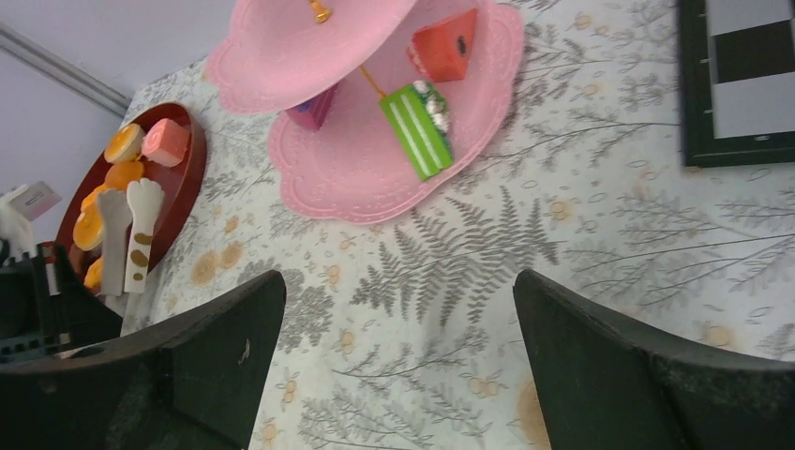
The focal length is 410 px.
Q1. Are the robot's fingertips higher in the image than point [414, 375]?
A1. Yes.

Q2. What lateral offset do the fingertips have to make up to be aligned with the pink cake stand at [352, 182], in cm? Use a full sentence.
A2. The left-right offset of the pink cake stand at [352, 182] with respect to the end effector is 4.4 centimetres to the left.

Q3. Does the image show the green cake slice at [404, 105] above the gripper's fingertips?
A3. Yes.

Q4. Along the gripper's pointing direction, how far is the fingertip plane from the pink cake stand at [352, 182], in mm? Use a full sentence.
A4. The axial distance from the jaws to the pink cake stand at [352, 182] is 185 millimetres.

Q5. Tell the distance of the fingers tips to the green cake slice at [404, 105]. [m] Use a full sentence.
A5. The distance separating the green cake slice at [404, 105] from the fingertips is 0.196 metres.

